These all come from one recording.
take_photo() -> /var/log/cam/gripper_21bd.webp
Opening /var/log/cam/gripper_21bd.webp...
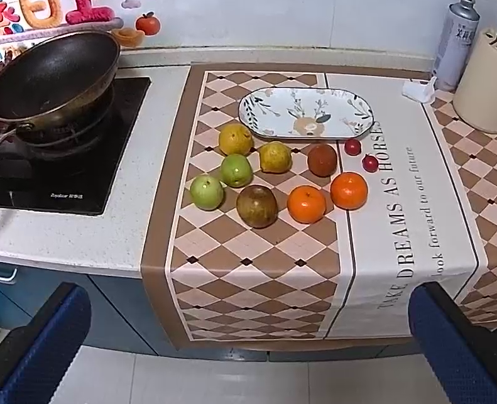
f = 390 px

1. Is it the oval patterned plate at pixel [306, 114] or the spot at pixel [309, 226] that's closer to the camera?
spot at pixel [309, 226]
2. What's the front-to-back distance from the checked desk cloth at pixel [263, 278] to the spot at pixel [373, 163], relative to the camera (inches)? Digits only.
4.2
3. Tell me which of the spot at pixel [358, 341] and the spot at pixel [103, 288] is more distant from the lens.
spot at pixel [358, 341]
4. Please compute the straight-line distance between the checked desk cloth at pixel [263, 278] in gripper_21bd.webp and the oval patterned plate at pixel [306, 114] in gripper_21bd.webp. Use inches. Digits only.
14.9
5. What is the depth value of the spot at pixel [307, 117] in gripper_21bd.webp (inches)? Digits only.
30.8
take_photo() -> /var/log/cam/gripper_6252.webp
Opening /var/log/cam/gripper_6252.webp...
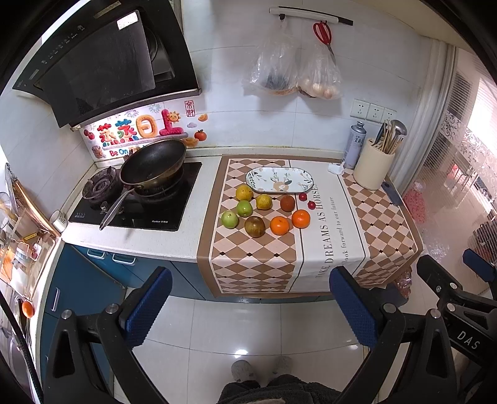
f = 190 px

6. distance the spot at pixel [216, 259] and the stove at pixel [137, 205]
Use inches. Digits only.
17.4
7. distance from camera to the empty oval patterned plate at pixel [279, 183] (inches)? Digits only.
30.7
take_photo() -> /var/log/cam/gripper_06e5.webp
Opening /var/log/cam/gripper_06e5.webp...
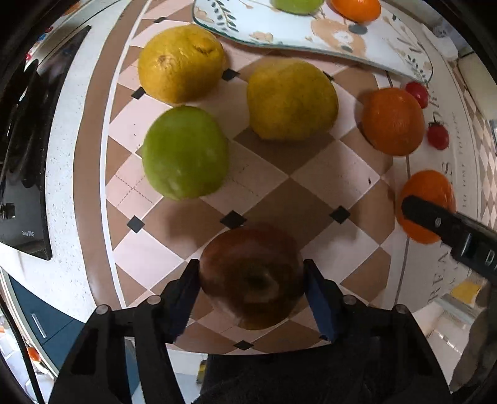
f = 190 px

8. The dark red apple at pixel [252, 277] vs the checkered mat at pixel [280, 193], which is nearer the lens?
dark red apple
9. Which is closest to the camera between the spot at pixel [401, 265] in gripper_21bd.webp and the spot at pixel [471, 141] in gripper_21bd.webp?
spot at pixel [401, 265] in gripper_21bd.webp
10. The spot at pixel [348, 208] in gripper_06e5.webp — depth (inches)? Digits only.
5.3
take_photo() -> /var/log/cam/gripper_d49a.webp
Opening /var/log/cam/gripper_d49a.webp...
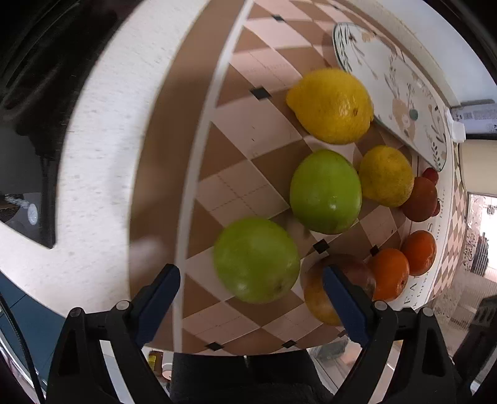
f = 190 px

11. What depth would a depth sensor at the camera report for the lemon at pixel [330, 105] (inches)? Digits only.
4.6
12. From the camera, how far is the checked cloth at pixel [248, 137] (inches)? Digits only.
6.2
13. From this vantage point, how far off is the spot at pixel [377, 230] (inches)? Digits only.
8.1
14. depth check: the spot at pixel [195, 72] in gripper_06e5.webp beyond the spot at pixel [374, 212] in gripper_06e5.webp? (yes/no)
No
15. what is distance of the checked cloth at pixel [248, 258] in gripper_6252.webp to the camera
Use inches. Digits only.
22.4
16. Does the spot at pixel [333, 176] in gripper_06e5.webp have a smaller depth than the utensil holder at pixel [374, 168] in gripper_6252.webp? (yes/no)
Yes
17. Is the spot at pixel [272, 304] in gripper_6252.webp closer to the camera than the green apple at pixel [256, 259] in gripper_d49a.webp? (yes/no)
No
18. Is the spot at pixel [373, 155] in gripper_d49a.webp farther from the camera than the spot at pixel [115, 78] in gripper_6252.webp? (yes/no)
No
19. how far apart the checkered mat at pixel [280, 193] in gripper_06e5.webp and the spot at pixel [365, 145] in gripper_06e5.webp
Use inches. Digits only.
3.4
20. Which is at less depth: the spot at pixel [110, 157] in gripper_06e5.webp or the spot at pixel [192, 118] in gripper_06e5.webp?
spot at pixel [192, 118] in gripper_06e5.webp
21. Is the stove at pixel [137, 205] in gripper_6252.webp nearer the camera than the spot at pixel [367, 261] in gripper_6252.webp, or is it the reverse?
spot at pixel [367, 261] in gripper_6252.webp
